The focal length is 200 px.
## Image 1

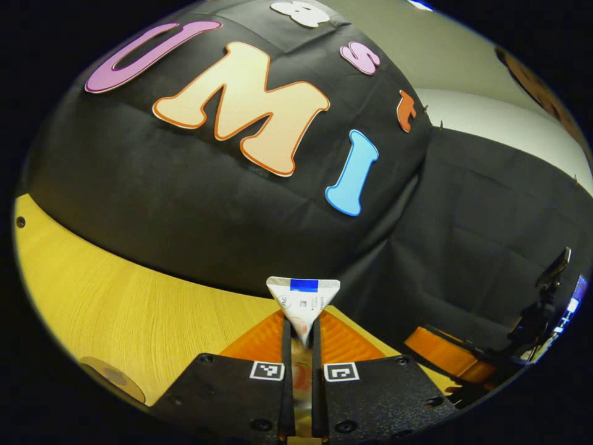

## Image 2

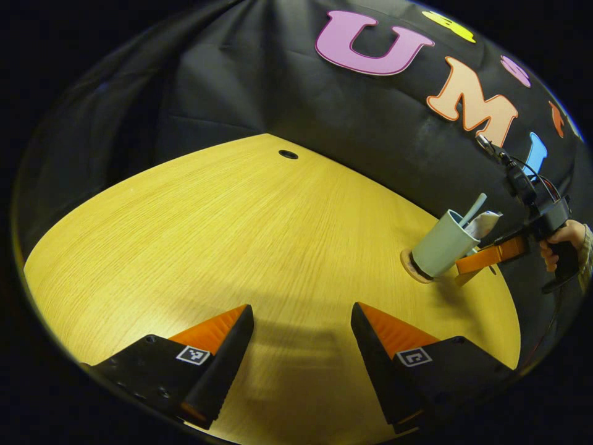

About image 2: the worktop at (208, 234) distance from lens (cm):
20
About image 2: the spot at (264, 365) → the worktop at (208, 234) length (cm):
15
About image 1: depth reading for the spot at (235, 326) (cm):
36
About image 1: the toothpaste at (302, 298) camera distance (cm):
12
